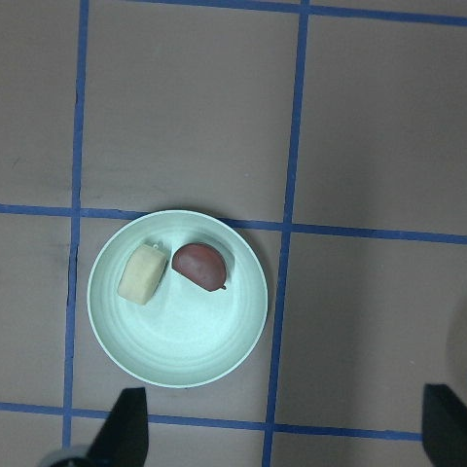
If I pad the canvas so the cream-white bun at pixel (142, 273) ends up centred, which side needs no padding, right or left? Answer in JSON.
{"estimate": "right"}
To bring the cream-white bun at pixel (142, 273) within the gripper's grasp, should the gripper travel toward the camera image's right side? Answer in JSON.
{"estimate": "no"}
